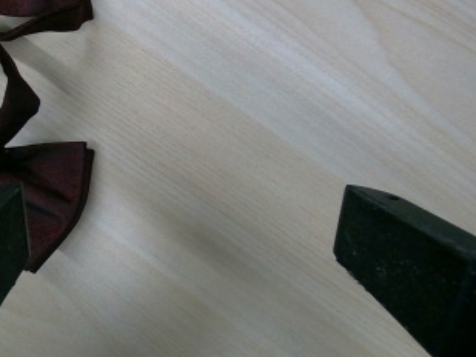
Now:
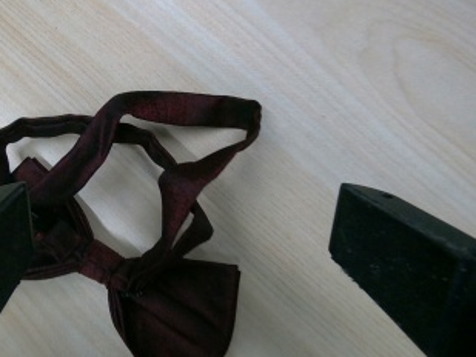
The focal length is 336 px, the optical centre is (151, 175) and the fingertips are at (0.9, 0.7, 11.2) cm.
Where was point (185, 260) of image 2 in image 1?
[36, 144]
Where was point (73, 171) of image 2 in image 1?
out of view
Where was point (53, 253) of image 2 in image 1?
out of view
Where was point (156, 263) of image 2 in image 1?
out of view
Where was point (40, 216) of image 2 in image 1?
out of view
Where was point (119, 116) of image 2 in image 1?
out of view
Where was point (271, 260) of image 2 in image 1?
[121, 135]
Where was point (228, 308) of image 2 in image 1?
[79, 181]
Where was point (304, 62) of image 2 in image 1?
out of view
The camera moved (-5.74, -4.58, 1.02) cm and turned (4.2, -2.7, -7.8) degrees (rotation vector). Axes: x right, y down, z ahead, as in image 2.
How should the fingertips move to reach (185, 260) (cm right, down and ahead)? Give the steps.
In image 1: (36, 144)
Lens distortion: small
Corrected for the turn = (36, 144) rotated by (-4.2, 2.7, 7.8) degrees = (57, 155)
Shift in x = 57 - 185 = -128 px
Pixels from centre = 57 - 151 = -94 px
Depth = (focal length * move right - pixels from centre * move ahead) / shift = (336 * (-5.74) - (-94) * 1.02) / (-128) = (-1928.64 - (-95.88)) / (-128) = -1832.76 / (-128) = 14.3 cm
Right of the camera = (x - centre x) * depth / focal length = (185 - 151) * 14.3 / 336 = 1.4 cm
Down from the camera = (y - centre y) * depth / focal length = (260 - 175) * 14.3 / 336 = 3.6 cm
From the fingertips = (right, down, depth) - fingertips = (1.4, 3.6, 14.3) - (0.9, 0.7, 11.2) = (0.5, 2.9, 3.1) cm
Between the fingers? no
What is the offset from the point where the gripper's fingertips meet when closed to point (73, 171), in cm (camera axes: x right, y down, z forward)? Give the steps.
In image 1: out of view, so can't triangulate
Depth by eye: about 13.4 cm
Right of the camera = (x - centre x) * depth / focal length = (73 - 151) * 13.4 / 336 = -3.1 cm
Down from the camera = (y - centre y) * depth / focal length = (171 - 175) * 13.4 / 336 = -0.2 cm
From the fingertips = (right, down, depth) - fingertips = (-3.1, -0.2, 13.4) - (0.9, 0.7, 11.2) = (-4.0, -0.9, 2.2) cm
Between the fingers? no
